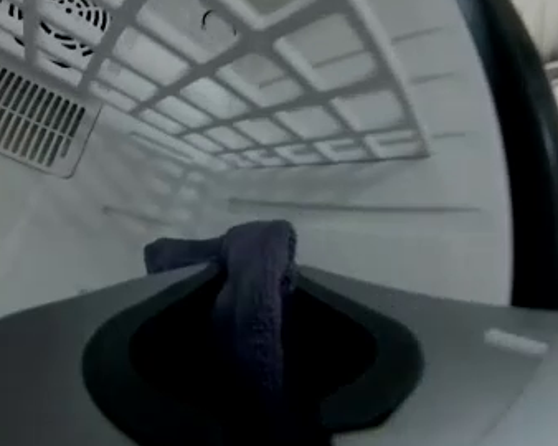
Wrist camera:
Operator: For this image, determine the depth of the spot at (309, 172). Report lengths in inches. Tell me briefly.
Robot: Roughly 6.6 in from the viewpoint.
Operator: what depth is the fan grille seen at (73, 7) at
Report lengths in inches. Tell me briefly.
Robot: About 3.5 in.
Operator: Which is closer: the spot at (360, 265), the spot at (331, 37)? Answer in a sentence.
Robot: That would be the spot at (360, 265).
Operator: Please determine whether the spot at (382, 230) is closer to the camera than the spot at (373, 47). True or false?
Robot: False
